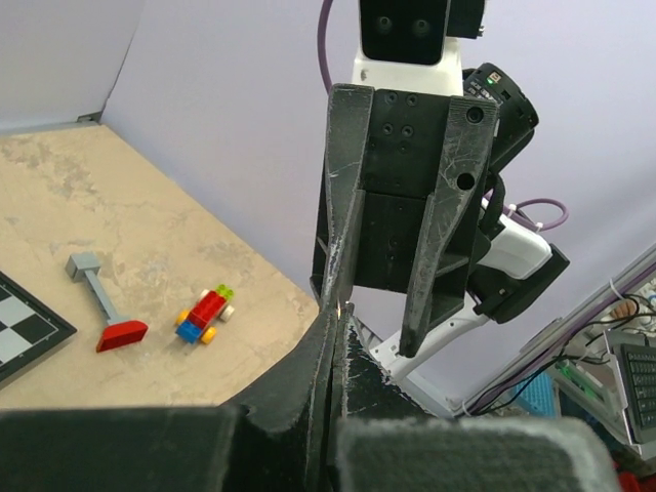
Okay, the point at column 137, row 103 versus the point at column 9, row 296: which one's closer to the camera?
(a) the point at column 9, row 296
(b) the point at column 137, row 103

a

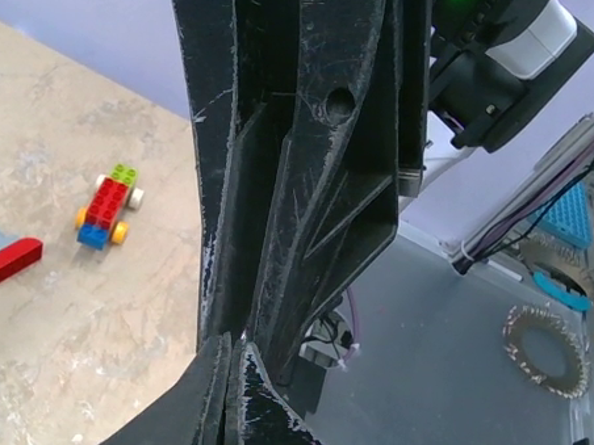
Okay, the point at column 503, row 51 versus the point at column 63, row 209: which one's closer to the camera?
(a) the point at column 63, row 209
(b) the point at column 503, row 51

b

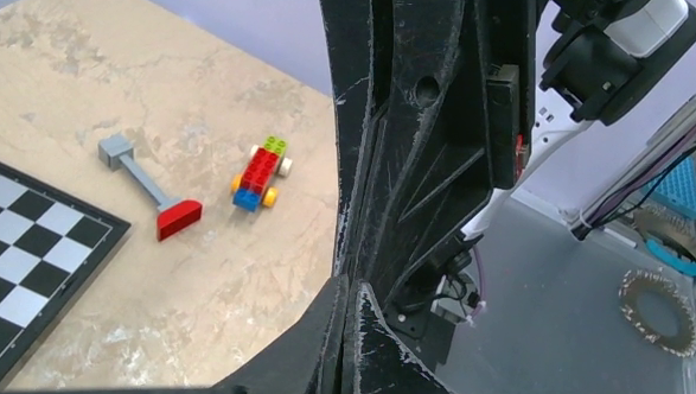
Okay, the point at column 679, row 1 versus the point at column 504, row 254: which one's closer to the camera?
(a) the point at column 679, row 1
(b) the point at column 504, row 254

a

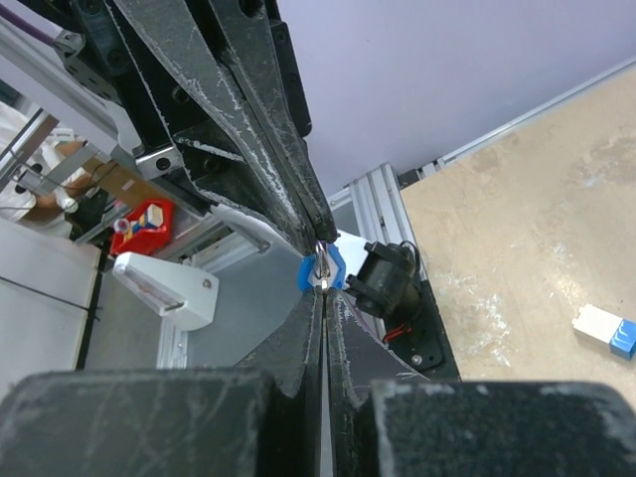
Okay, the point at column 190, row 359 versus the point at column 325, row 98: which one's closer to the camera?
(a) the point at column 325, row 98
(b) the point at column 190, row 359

a

